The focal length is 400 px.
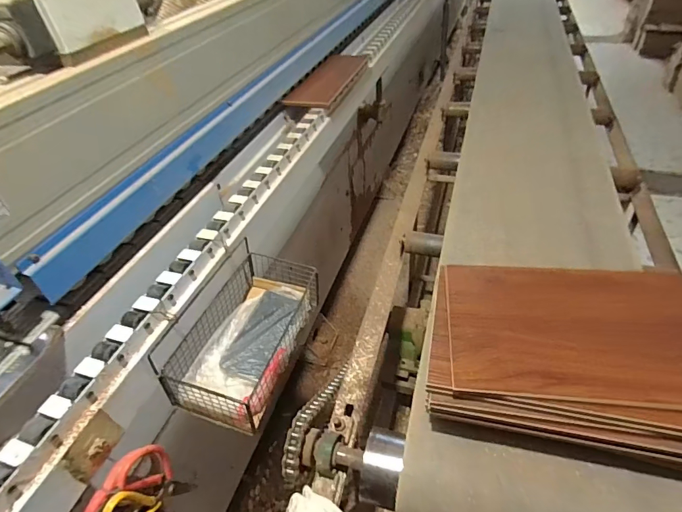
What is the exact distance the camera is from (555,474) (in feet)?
1.793

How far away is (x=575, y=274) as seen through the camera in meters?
0.626

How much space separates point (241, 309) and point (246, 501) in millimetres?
796

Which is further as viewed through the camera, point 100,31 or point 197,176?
point 197,176

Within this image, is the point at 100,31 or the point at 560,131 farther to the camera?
the point at 560,131

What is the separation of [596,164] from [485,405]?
859 mm

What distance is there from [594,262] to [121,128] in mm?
890

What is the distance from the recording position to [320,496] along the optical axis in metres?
0.609

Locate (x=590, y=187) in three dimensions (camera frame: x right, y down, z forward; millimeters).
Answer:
(612, -168, 992)

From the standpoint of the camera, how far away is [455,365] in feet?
1.789

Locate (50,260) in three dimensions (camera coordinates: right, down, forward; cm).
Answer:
(-36.2, 0.6, 50.5)

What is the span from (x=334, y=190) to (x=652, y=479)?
1166 mm

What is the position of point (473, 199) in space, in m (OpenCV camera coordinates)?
(0.339, -0.144, 1.039)

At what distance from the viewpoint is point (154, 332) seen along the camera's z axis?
53.4 cm

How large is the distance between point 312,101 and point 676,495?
0.983 metres

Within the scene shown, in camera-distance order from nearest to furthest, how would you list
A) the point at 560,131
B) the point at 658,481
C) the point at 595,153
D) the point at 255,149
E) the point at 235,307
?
the point at 658,481, the point at 235,307, the point at 255,149, the point at 595,153, the point at 560,131

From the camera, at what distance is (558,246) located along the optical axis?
88.6 cm

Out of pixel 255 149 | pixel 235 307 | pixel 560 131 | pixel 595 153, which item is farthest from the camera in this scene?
pixel 560 131

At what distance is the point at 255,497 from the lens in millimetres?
1202

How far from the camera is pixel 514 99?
1.515 metres

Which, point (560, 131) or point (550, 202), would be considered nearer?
point (550, 202)

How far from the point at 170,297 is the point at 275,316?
7.22 inches

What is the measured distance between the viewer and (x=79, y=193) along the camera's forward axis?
532mm
